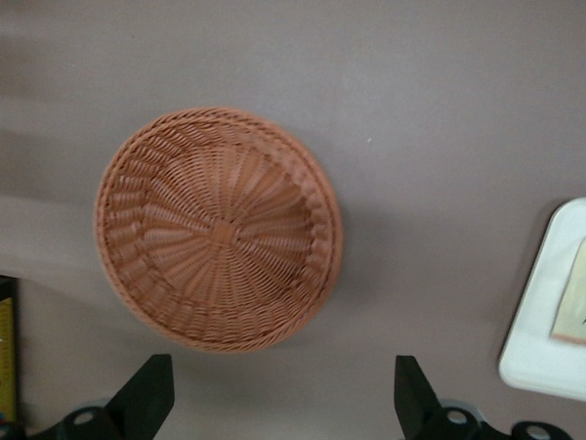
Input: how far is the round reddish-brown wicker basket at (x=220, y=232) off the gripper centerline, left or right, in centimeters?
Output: left 10.7 centimeters
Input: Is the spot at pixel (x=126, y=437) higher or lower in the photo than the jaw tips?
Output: lower
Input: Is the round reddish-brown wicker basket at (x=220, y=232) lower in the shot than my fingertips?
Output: no
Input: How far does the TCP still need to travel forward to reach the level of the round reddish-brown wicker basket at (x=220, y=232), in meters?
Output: 0.324 meters
